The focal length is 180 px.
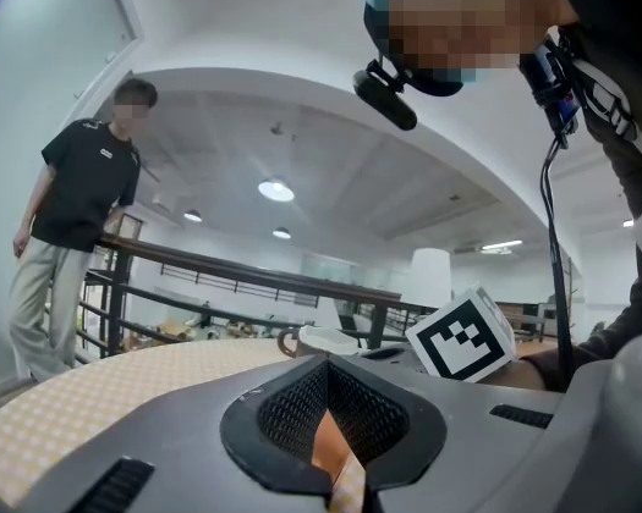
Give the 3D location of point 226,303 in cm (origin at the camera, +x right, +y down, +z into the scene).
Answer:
(-291.6, 144.2, 528.0)

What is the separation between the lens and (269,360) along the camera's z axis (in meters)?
0.44

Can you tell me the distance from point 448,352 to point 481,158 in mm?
1764

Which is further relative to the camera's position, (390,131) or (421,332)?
(390,131)

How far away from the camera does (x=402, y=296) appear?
0.54m

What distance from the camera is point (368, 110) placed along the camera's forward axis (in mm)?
1010

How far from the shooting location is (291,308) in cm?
556.7

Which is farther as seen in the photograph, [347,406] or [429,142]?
[429,142]

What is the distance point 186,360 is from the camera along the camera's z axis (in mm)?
319

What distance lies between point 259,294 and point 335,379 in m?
5.82

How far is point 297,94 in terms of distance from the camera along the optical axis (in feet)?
3.21

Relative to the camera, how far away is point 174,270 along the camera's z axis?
5.09 meters

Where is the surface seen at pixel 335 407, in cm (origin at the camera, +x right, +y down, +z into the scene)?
(0.8, 8.8, 8.9)

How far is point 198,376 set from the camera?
0.28 meters

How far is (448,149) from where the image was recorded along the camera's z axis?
1116 mm

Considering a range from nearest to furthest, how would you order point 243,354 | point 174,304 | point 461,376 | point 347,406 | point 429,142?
point 347,406
point 461,376
point 243,354
point 174,304
point 429,142

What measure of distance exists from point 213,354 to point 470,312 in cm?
51.1

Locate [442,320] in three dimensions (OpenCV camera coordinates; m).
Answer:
(0.096, 0.050, 0.126)

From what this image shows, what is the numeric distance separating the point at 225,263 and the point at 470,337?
0.80 m

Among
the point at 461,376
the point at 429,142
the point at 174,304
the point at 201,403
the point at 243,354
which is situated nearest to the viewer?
the point at 201,403

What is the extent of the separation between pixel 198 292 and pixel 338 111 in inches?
238.07

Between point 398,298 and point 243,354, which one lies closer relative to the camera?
point 243,354

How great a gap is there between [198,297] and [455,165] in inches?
258.87
